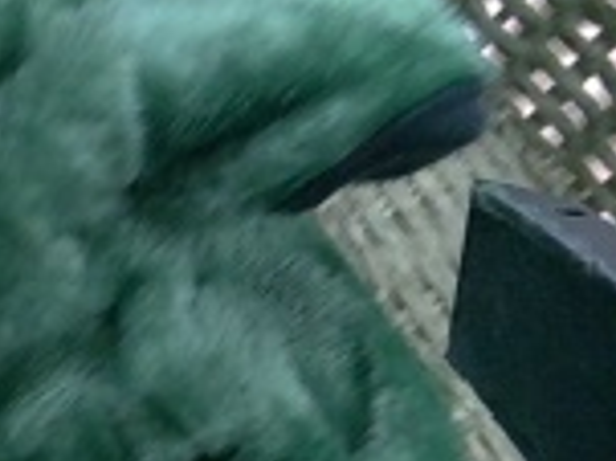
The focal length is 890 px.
Which one's nearer, the spot at <385, 291> or the spot at <250, 214>? The spot at <250, 214>
Which one's nearer, the spot at <136, 377> or the spot at <516, 344>? The spot at <516, 344>
Which one's nearer, the spot at <585, 324> or the green furry cloth located at <120, 287>? The spot at <585, 324>
Which one's nearer, the spot at <55, 287> or the spot at <585, 454>? The spot at <585, 454>
What's the spatial distance between the spot at <585, 324> and the spot at <385, 291>? Report lengths in millimetres. 129 millimetres
Please compute the straight-line distance between the green furry cloth located at <120, 287> and the spot at <250, 214>. Report lengths in millimetres. 26 millimetres
If you measured straight from the spot at <55, 287> to the spot at <516, 344> with a ruler, what would you get? Report lengths in millimetres. 74 millimetres
